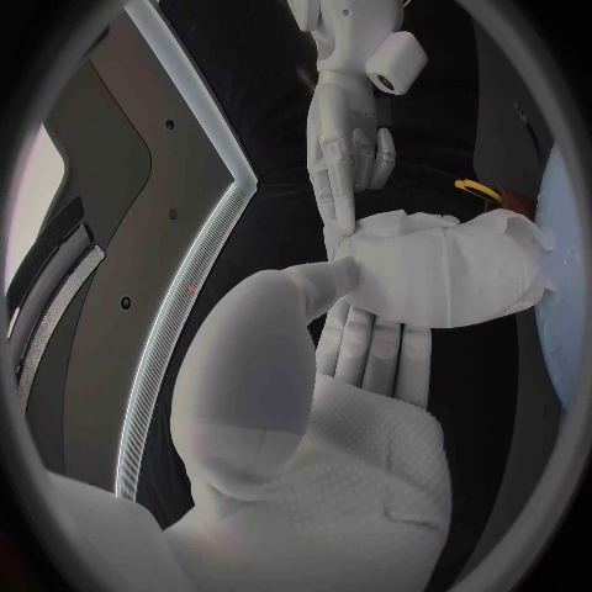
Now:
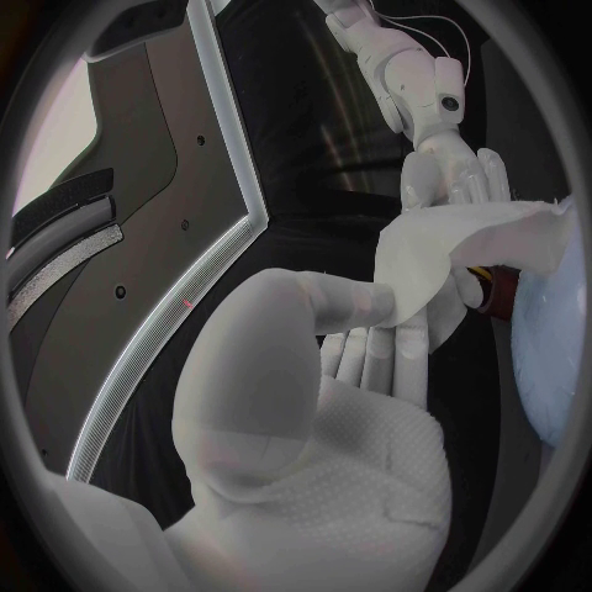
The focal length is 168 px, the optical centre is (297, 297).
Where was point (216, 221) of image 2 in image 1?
[203, 198]
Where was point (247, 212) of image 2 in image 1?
[233, 180]
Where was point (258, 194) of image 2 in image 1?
[241, 157]
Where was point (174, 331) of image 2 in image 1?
[185, 319]
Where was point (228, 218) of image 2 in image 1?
[215, 192]
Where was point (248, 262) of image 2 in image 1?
[244, 229]
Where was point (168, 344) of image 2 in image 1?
[182, 334]
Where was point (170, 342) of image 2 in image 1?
[184, 331]
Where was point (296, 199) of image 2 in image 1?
[282, 151]
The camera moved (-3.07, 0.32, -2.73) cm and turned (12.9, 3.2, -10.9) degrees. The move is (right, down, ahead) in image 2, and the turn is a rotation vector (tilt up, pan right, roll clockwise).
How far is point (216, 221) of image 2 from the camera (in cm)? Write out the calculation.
Same point in image 1: (203, 198)
Lens distortion: too large to triangulate
Depth by eye ≈ 125.3 cm
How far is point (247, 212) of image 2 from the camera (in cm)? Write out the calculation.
Same point in image 1: (233, 180)
Lens distortion: too large to triangulate
Depth by eye ≈ 147.7 cm
